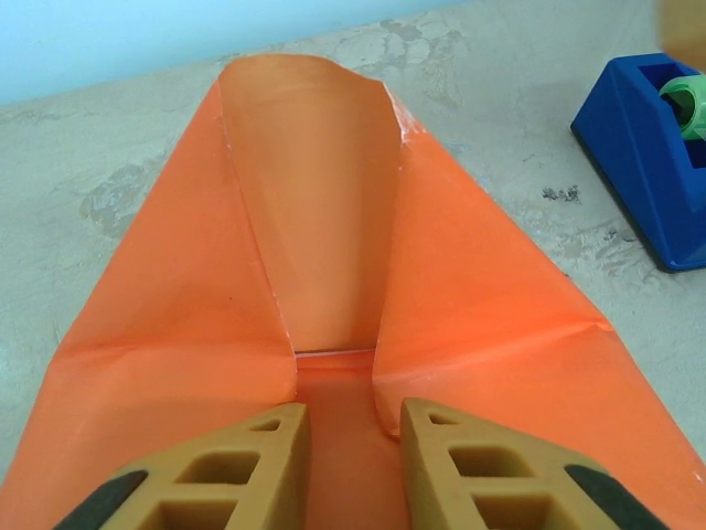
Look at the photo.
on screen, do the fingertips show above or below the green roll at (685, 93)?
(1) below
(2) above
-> 1
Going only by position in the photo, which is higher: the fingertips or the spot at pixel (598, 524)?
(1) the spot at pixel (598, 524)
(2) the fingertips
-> 2
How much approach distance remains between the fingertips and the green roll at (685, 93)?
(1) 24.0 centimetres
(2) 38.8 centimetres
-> 1
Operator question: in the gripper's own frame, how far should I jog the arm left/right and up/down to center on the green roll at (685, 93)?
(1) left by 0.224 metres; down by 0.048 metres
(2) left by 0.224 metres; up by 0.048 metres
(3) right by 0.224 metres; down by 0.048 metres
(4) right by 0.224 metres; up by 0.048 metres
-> 4
